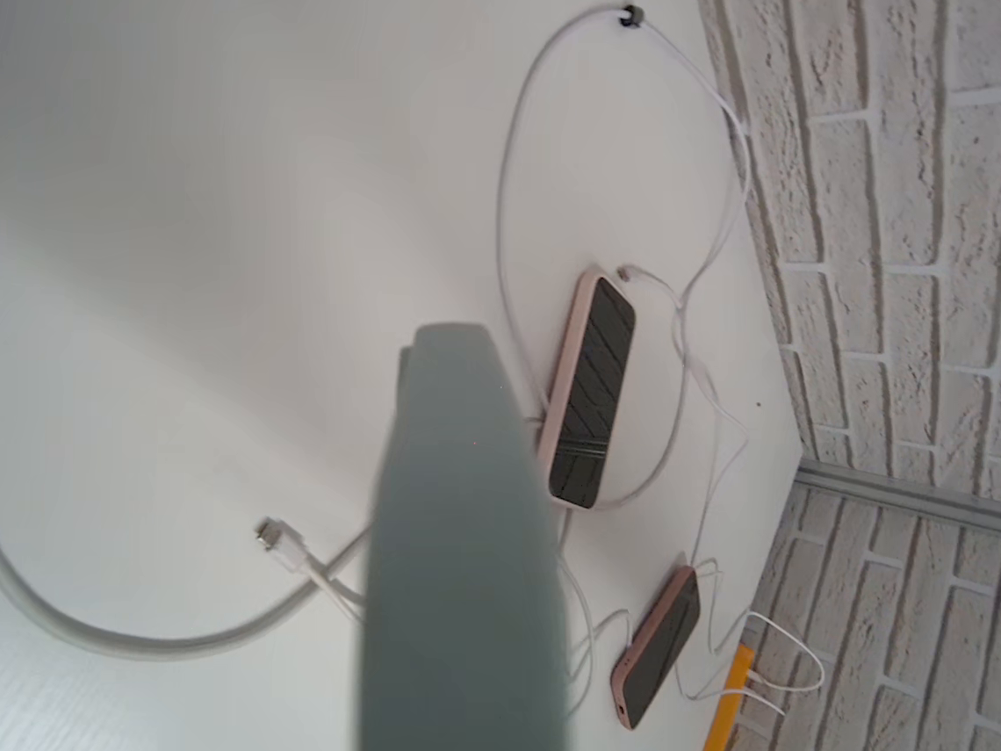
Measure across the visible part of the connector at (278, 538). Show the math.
Real span ≈ 3.1 cm
Edge pixels: (262, 521), (307, 567)
Apparent span = √((307 − 262)² + (567 − 521)²) = 64 px
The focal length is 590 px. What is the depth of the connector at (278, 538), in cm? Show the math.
Distance from the camera = focal length × real span ÷ apparent span = 590 × 3.1 ÷ 64 = 28.6 cm
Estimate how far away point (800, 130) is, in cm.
51.0
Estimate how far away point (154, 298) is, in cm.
22.1
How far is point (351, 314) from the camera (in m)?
0.281
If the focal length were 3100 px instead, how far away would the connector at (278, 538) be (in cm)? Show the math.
Distance from the camera = focal length × real span ÷ apparent span = 3100 × 3.1 ÷ 64 = 150.2 cm
